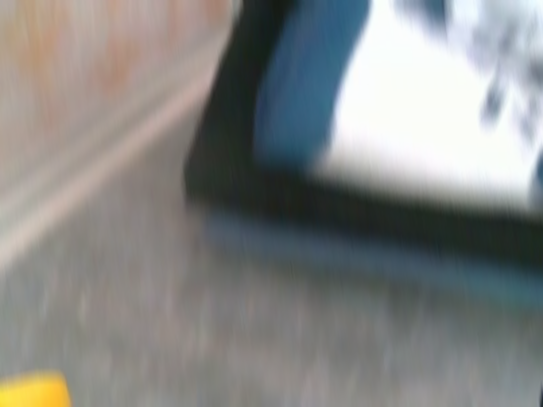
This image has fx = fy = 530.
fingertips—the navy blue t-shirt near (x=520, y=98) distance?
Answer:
around 18.0 cm
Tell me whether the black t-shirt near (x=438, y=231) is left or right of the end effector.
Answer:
right
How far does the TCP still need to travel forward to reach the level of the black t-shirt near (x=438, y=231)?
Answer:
around 13.0 cm
